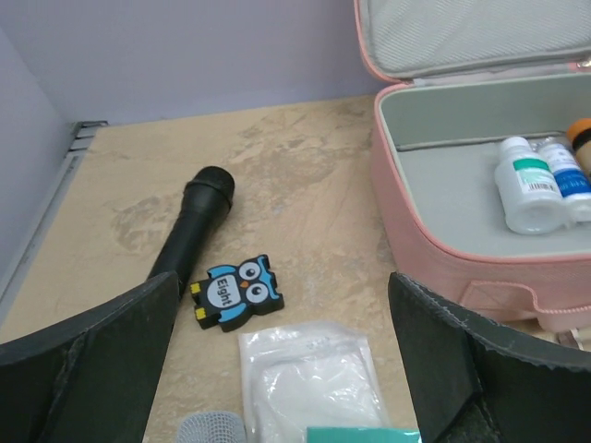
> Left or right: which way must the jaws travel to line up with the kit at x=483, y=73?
The answer is right.
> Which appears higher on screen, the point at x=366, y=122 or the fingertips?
In the camera image, the point at x=366, y=122 appears higher than the fingertips.
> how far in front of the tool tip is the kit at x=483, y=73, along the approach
Roughly 0.276 metres ahead of the tips.
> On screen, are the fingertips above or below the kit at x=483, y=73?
The fingertips appear below the kit at x=483, y=73 in the frame.
